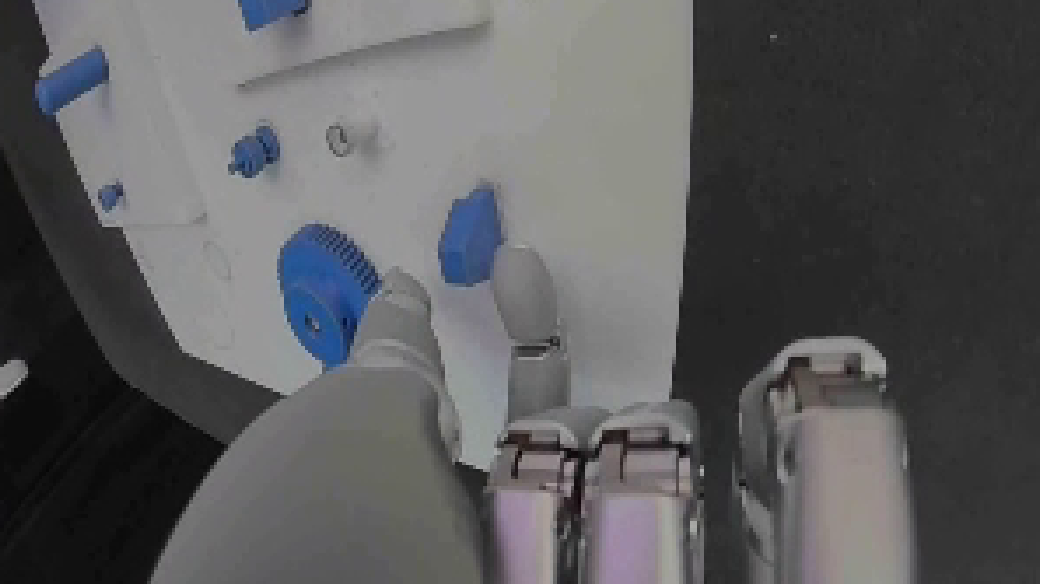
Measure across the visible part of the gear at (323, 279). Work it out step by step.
Physical size ≈ 4.7 cm
Edges: (298, 339), (343, 236)
Size in the image = sqrt((343 - 298)^2 + (339 - 236)^2) = 112 px
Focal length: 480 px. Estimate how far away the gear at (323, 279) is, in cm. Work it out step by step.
Distance = focal length * physical size / size in the image = 480 * 4.7 / 112 = 20.1 cm
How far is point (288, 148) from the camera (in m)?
0.179
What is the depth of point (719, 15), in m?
0.089
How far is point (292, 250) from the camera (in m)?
0.197
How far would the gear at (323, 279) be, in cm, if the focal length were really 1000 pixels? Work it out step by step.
Distance = focal length * physical size / size in the image = 1000 * 4.7 / 112 = 42.0 cm
